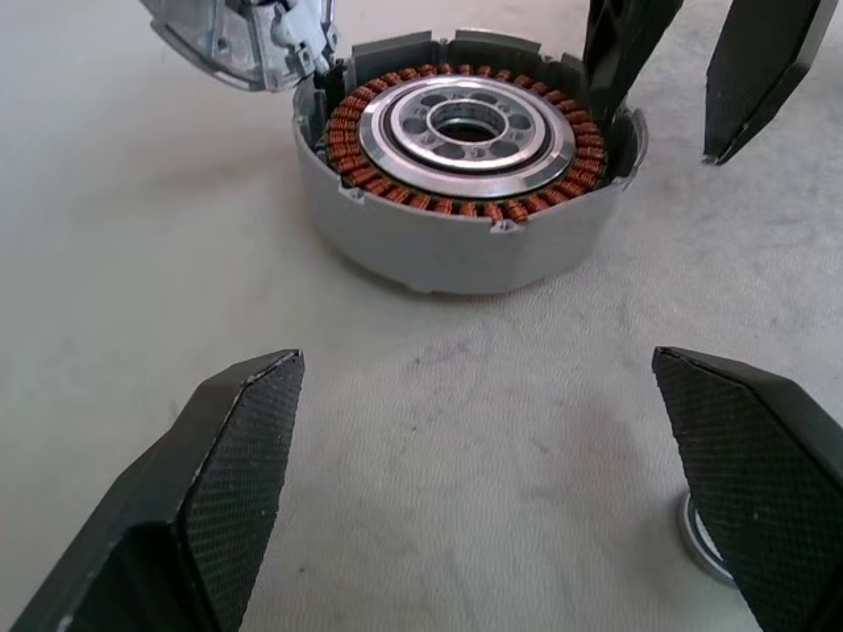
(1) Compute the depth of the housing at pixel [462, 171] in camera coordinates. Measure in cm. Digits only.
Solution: 13.2
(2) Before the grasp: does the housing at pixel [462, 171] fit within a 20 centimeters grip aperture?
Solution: yes
